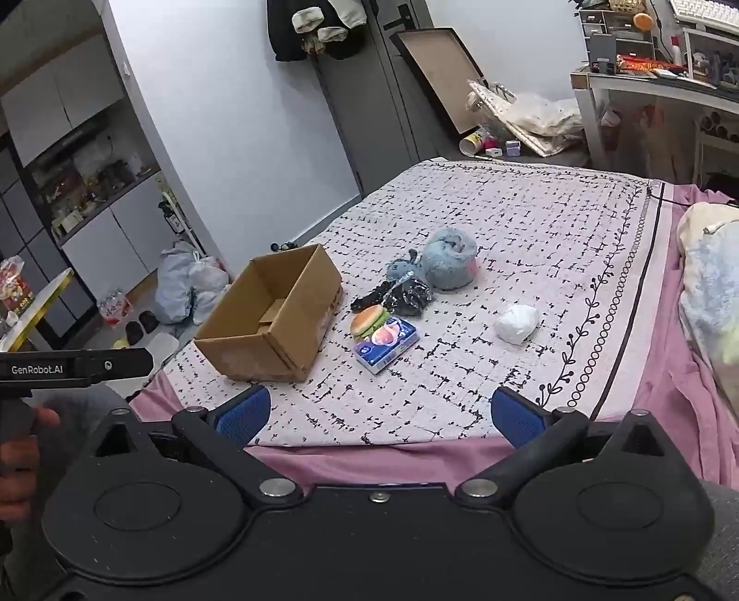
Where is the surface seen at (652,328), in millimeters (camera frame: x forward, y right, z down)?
(309, 318, 27)

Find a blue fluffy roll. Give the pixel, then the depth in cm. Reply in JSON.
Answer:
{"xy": [451, 266], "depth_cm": 43.9}

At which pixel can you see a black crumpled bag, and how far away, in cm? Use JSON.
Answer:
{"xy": [407, 296], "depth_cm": 45.9}

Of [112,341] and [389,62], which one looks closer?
[389,62]

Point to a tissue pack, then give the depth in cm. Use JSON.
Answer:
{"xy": [387, 345], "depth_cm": 39.8}

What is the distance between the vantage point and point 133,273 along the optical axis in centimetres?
209.9

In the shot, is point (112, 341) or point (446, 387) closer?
point (446, 387)

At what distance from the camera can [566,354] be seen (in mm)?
329

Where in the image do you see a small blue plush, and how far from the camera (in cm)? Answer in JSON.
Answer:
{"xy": [402, 271], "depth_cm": 52.4}

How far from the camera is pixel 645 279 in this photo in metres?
0.36

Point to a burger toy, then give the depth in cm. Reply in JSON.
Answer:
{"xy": [369, 321], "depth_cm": 43.5}

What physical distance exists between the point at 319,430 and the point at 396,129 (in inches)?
59.85

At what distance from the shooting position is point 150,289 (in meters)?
2.10

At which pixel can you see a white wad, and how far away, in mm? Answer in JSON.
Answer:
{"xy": [517, 322], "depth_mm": 347}

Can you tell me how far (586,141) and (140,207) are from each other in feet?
8.72

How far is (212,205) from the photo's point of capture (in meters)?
1.38

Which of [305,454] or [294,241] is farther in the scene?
[294,241]

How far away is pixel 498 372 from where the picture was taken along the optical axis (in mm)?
342

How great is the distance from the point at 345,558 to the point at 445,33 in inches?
55.39

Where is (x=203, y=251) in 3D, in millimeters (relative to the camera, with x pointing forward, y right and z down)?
(1621, -918, -278)

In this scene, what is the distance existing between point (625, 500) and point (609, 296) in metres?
0.40

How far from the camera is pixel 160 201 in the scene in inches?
58.98

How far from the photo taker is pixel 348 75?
4.691ft
